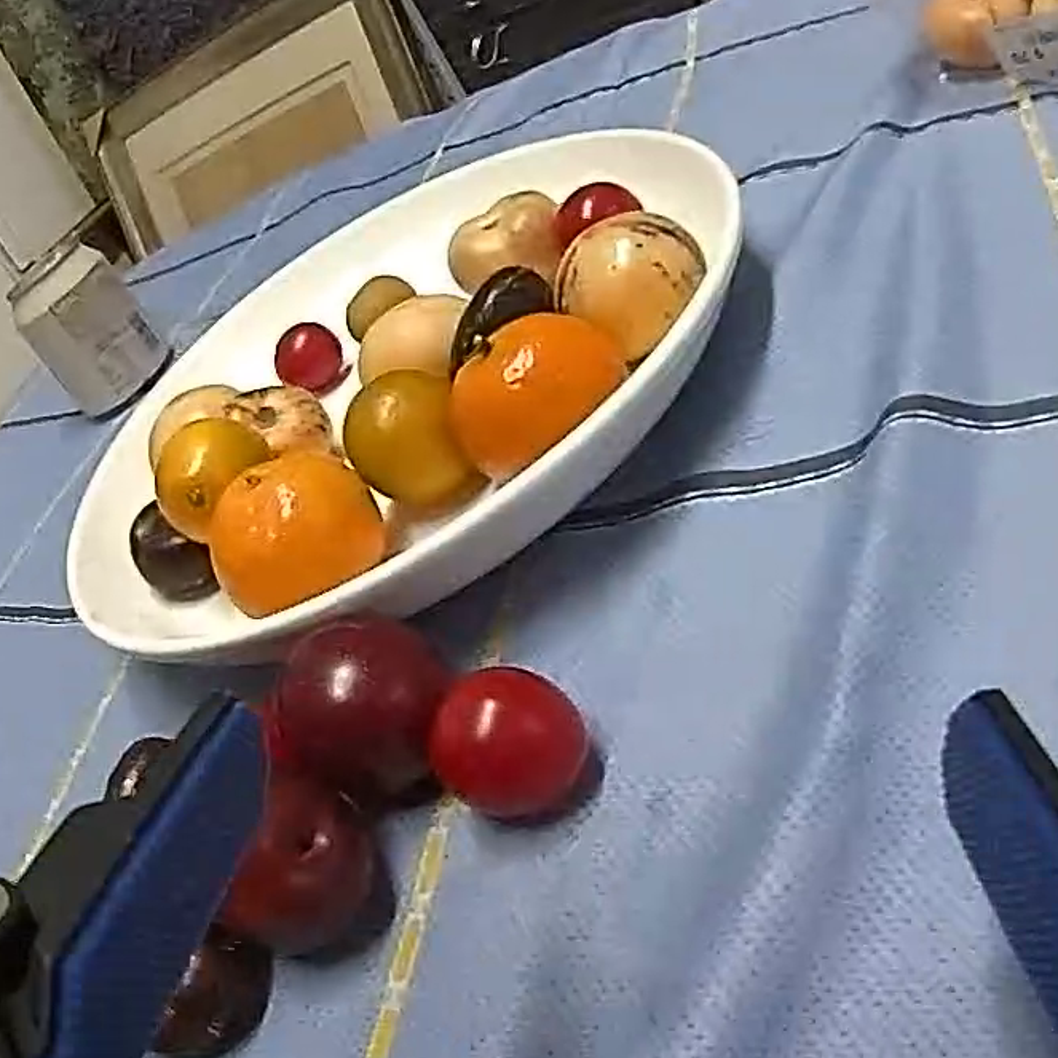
<question>In terms of the image's left and right, which way does the dark fruit at (506,733) go to reach the white dish at (666,171)?</question>
<answer>Right</answer>
<question>Is the dark fruit at (506,733) narrower than 1.4 centimetres or not? (yes/no)</question>
<answer>No</answer>
<question>Seen from the camera, does the dark fruit at (506,733) have to move closer or farther to get over to the white dish at (666,171)?</question>
<answer>Farther</answer>
<question>Which direction on screen, down or up, brings the white dish at (666,171) to the dark fruit at (506,733)?</question>
<answer>Down</answer>
